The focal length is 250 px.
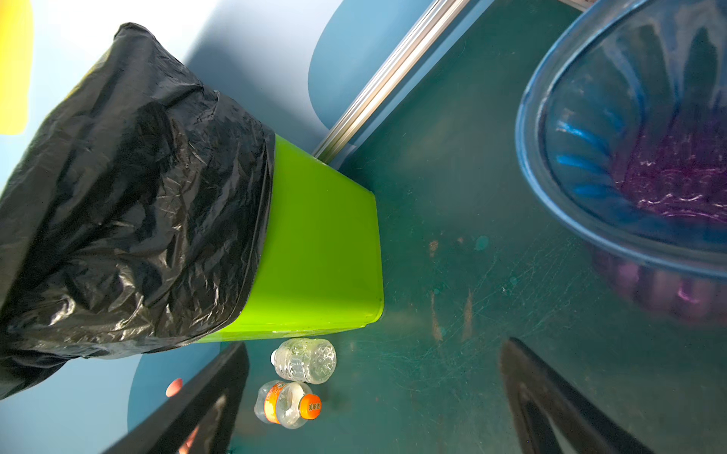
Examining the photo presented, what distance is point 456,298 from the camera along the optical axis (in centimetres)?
32.3

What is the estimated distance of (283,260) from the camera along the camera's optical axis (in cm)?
29.5

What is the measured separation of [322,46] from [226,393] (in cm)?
45.8

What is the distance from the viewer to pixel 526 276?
0.907ft

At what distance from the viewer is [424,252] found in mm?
378

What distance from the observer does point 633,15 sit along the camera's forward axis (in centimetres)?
9.4

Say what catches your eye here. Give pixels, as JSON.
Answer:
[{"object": "blue ribbed vase", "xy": [629, 137]}]

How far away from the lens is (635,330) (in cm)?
21.0

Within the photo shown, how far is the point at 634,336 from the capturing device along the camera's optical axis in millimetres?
210

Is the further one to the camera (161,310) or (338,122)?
(338,122)

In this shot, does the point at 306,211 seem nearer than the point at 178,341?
No

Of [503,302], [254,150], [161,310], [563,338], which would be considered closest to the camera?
[161,310]

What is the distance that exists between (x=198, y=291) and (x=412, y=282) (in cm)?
26.8

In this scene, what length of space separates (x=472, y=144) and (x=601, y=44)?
0.280 meters

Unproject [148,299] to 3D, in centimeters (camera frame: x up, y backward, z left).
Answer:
(-6.7, -19.9, 16.9)

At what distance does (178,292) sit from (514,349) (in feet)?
0.802

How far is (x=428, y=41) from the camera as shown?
15.83 inches

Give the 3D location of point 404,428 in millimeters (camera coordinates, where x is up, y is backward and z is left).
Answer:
(-262, -324, -50)
